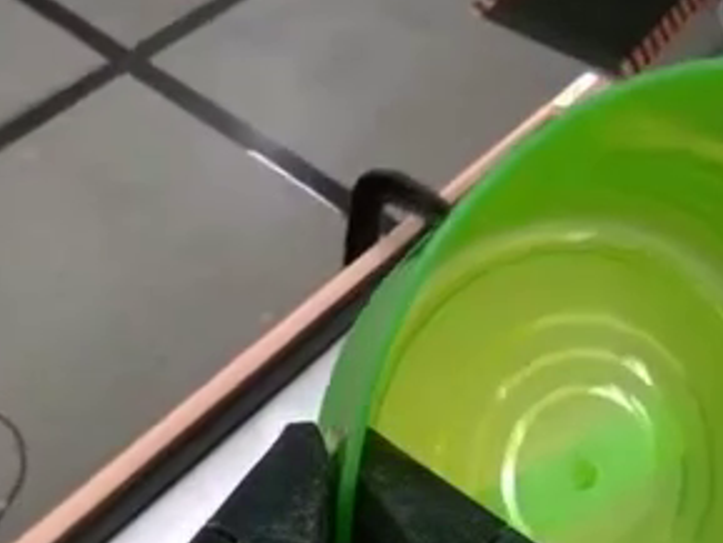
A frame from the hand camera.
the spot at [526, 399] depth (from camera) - 152 mm
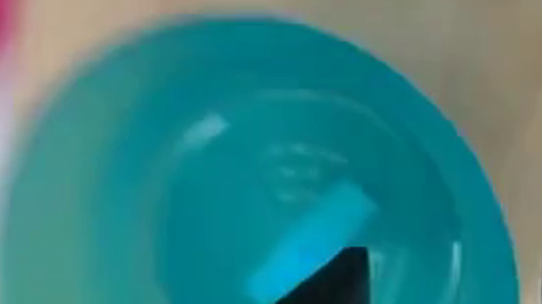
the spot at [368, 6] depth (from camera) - 172 mm
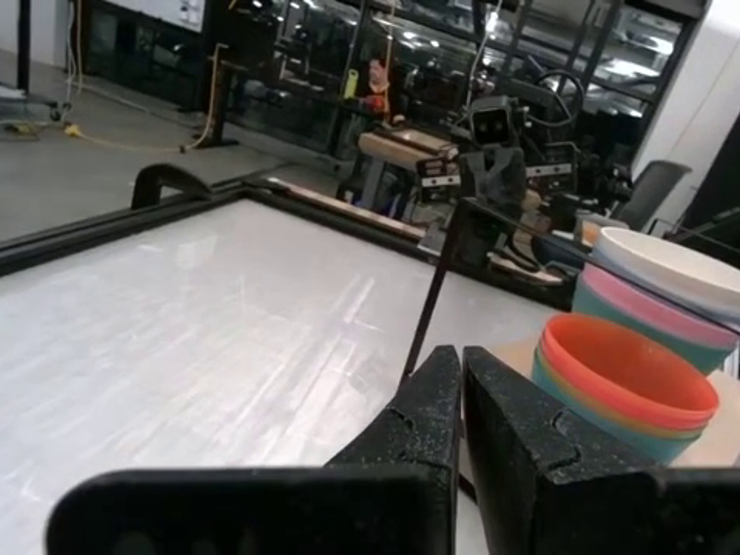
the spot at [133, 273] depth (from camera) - 494 mm
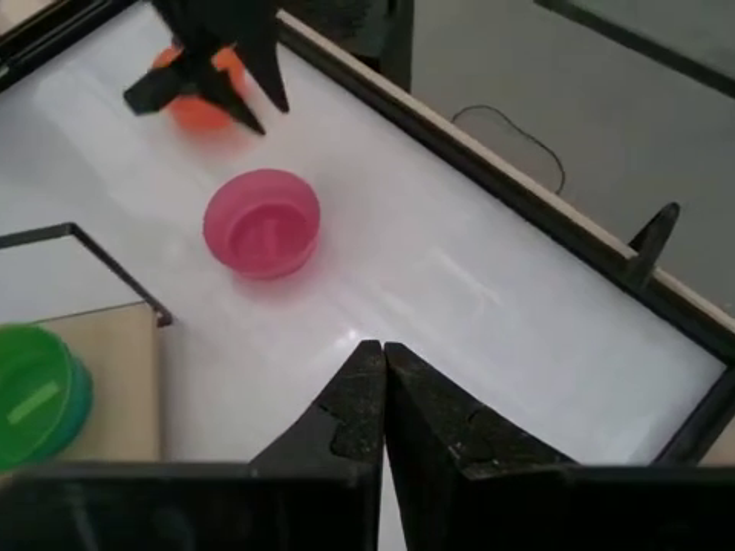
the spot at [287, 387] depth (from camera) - 471 mm
